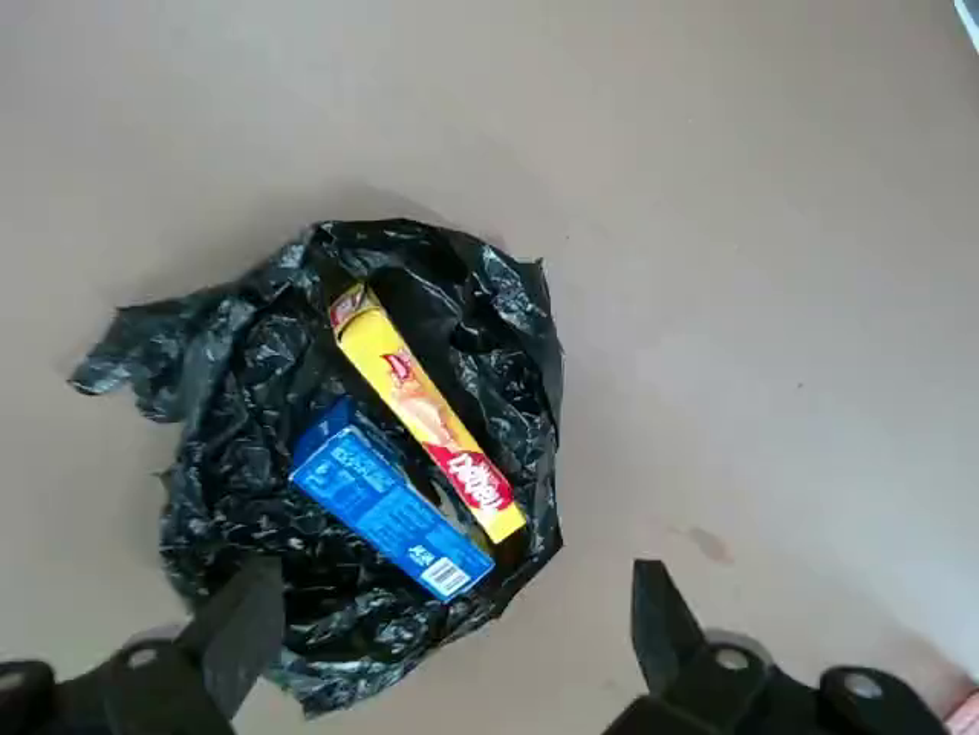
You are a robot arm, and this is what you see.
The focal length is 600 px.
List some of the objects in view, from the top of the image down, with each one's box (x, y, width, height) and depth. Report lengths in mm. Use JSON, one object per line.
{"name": "black plastic bag", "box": [72, 220, 491, 497], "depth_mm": 425}
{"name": "yellow biscuit box", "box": [329, 283, 197, 261], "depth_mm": 359}
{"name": "blue cardboard box", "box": [291, 398, 203, 204], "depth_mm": 421}

